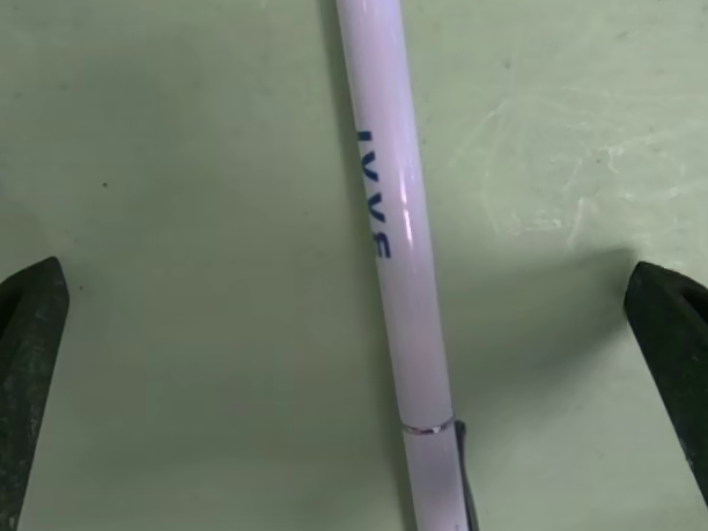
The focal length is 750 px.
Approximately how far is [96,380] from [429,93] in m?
0.070

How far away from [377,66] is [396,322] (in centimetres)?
3.9

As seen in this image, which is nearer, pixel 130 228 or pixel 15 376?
pixel 15 376

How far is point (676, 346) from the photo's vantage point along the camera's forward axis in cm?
10.6

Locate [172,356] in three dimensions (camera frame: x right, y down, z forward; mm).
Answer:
(-30, 15, 121)

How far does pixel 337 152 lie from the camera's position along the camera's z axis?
0.115 m

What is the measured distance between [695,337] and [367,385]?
0.051 meters

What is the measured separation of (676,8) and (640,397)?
63 millimetres

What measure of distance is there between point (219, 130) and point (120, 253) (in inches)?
0.98

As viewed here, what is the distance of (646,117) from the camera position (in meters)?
0.119

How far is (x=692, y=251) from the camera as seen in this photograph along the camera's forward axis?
12.6 centimetres

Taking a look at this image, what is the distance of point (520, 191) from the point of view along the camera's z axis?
120 mm

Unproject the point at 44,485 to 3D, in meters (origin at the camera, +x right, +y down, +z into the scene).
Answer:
(-0.054, 0.039, 0.125)

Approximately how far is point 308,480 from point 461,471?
0.027 m

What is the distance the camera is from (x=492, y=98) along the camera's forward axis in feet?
0.380

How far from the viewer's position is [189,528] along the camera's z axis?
5.12 inches

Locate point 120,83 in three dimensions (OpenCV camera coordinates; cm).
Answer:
(-3.5, -2.7, 10.9)

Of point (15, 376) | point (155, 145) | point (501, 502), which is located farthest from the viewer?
point (501, 502)

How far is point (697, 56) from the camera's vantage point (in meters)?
0.118

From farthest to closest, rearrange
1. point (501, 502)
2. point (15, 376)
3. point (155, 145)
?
point (501, 502) → point (155, 145) → point (15, 376)

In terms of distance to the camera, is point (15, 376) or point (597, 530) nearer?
point (15, 376)

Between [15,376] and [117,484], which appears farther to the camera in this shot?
[117,484]

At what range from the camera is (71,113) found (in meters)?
0.109
